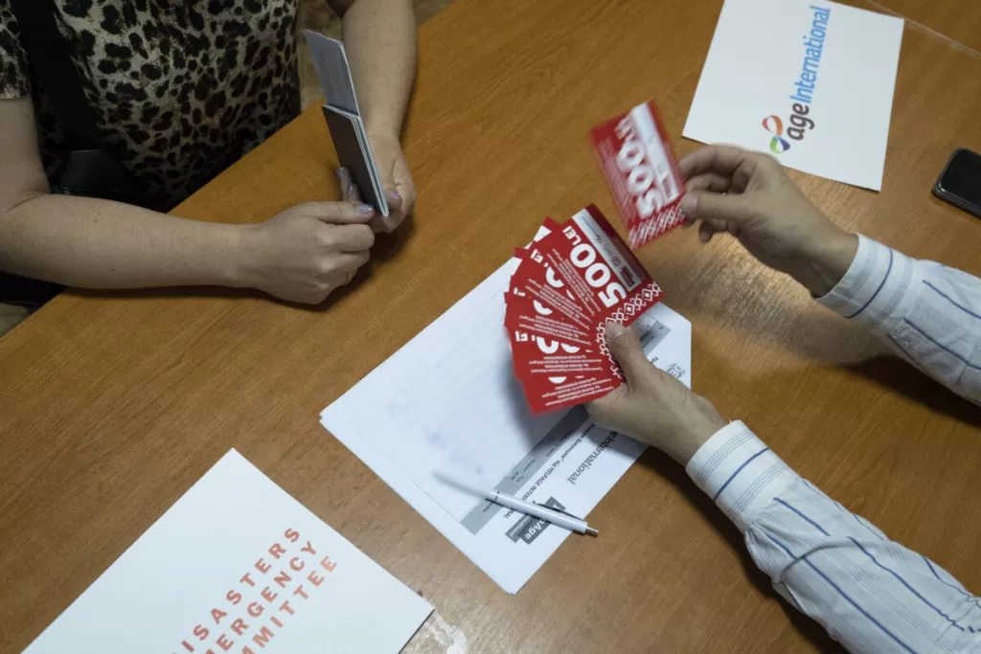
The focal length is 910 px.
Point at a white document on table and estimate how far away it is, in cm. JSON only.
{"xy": [489, 434], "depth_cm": 75.4}
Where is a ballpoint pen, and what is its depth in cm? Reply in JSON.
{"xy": [523, 506], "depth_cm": 72.2}
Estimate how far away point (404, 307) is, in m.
0.804
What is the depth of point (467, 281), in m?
0.819
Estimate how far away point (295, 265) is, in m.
0.773
